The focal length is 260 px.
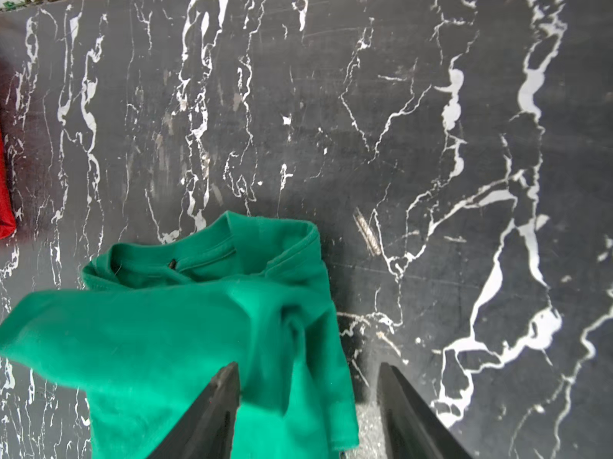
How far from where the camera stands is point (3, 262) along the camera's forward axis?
32.9 centimetres

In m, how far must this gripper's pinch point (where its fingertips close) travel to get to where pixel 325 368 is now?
0.053

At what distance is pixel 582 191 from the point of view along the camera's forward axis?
0.119 meters

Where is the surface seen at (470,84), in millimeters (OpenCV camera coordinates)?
(86, -70, 134)

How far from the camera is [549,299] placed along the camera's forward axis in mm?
125

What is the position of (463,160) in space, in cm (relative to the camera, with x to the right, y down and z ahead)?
(8.4, -3.4, 13.7)

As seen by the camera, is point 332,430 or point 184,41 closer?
point 332,430

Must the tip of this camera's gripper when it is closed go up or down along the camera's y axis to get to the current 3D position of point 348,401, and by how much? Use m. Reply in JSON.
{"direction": "down", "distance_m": 0.038}

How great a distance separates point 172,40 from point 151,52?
0.084 ft

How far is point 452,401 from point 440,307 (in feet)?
0.164

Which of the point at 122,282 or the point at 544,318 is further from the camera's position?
the point at 122,282

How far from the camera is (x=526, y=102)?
0.126m

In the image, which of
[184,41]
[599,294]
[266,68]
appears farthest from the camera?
[184,41]

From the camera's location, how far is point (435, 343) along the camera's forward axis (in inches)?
5.70

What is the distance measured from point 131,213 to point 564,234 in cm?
30.7

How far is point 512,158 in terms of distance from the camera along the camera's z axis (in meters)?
0.129

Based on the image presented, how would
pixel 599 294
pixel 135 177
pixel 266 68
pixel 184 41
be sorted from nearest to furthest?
pixel 599 294, pixel 266 68, pixel 184 41, pixel 135 177

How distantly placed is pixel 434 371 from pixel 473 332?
0.099ft

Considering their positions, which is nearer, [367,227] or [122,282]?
[367,227]

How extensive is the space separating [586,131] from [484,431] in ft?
0.489

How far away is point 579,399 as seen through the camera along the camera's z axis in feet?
0.400

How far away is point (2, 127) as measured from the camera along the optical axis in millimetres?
315

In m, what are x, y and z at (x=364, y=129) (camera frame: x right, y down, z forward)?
(0.035, -0.056, 0.156)

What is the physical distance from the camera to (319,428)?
0.450 feet

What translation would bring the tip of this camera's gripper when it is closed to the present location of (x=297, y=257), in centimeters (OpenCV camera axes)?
(-0.6, -3.7, 5.4)

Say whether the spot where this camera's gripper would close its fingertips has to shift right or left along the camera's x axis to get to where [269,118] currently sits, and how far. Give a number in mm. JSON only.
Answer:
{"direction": "left", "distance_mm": 27}

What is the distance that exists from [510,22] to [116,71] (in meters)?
0.299
